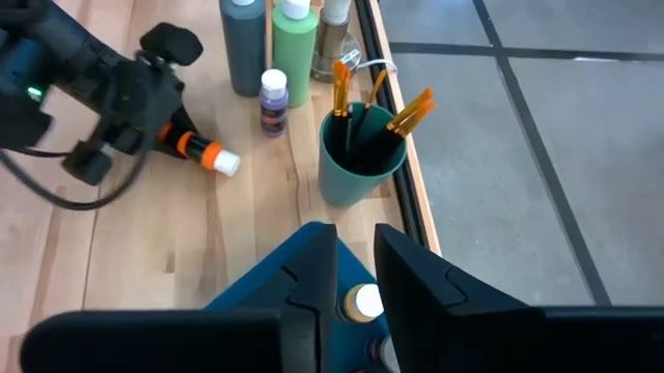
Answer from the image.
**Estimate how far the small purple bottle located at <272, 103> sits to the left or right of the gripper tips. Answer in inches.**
3.0 in left

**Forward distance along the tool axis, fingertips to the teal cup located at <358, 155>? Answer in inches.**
approx. 10.7 in

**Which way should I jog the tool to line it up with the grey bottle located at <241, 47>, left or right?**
left

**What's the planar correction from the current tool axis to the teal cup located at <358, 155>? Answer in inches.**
0.8 in right and 1.9 in down

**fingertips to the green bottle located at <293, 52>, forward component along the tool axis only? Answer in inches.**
approx. 12.2 in

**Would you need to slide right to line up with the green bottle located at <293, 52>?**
no

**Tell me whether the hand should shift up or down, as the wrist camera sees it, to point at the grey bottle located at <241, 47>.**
up

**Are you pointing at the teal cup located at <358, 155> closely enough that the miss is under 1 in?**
no

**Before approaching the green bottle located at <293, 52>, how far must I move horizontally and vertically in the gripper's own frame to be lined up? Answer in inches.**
2.1 in left and 2.4 in up

